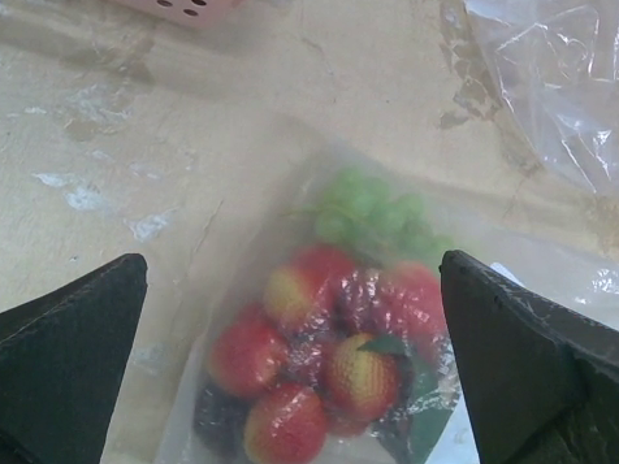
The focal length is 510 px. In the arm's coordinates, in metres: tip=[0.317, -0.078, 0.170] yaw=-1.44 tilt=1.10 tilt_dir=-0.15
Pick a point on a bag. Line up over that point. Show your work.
Bag: at (557, 22)
Where the gripper would land: (163, 269)
Offset right in the image ≈ 0.286 m
Offset up in the image ≈ 0.199 m
Image right, in the arm's axes = (cos(yaw), sin(yaw)) = (cos(-1.44), sin(-1.44)) = (0.130, -0.991)
Image up, in the arm's axes = (-sin(yaw), cos(yaw)) = (0.991, 0.130)
Move = offset right * image right + offset up * image up = 0.286 * (0.130, -0.991) + 0.199 * (0.991, 0.130) = (0.234, -0.258) m
New position = tip + move = (0.317, -0.078) + (0.234, -0.258) = (0.551, -0.336) m
Length of the move = sqrt(0.234^2 + (-0.258)^2) = 0.348 m
Lined up already (within 0.02 m)? 0.348 >= 0.02, so no
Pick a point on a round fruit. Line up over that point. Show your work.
Round fruit: at (285, 429)
Where the gripper would land: (163, 269)
Offset right in the image ≈ 0.037 m
Offset up in the image ≈ -0.069 m
Image right, in the arm's axes = (cos(yaw), sin(yaw)) = (cos(-1.44), sin(-1.44)) = (0.130, -0.991)
Image up, in the arm's axes = (-sin(yaw), cos(yaw)) = (0.991, 0.130)
Move = offset right * image right + offset up * image up = 0.037 * (0.130, -0.991) + (-0.069) * (0.991, 0.130) = (-0.064, -0.046) m
New position = tip + move = (0.317, -0.078) + (-0.064, -0.046) = (0.253, -0.124) m
Length of the move = sqrt((-0.064)^2 + (-0.046)^2) = 0.079 m
Lined up already (within 0.02 m)? 0.079 >= 0.02, so no
